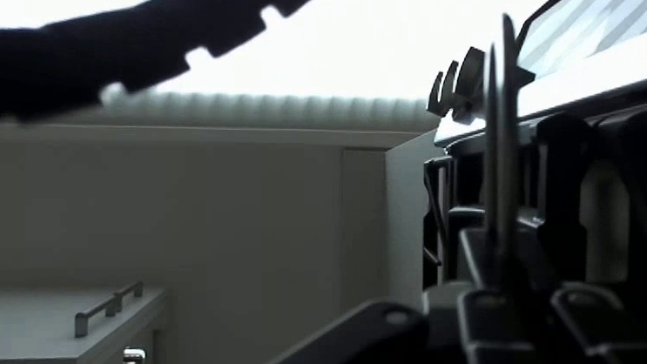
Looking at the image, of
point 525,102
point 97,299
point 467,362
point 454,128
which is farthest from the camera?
point 97,299

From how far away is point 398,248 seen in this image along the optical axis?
1316 mm

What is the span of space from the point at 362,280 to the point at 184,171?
19.65 inches

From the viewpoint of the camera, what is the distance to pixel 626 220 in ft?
1.168

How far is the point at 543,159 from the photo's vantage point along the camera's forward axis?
365 millimetres

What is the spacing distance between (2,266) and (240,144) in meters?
0.600

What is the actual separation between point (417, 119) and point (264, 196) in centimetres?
46.5

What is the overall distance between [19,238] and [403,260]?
0.882 m

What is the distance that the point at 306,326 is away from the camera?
1535 mm

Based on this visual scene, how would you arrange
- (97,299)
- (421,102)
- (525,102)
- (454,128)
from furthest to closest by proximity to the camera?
(421,102), (97,299), (454,128), (525,102)

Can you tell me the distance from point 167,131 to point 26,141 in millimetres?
311

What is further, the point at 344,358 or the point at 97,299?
the point at 97,299

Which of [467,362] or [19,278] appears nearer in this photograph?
[467,362]

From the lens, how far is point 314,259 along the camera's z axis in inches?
61.00

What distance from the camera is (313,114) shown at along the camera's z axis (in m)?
1.678

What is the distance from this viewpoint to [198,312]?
5.007 ft

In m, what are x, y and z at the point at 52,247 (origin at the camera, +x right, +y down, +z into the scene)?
(-0.615, 0.152, 1.515)

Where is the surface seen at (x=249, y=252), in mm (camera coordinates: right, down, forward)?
(-175, 171, 1544)

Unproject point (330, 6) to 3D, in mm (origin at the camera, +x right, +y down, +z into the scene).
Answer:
(21, -459, 1697)

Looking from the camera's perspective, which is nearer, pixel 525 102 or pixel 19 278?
pixel 525 102

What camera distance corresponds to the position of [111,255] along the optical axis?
152.2cm

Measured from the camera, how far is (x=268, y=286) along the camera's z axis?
1.540 metres

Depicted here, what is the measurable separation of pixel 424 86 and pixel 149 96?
0.708 m
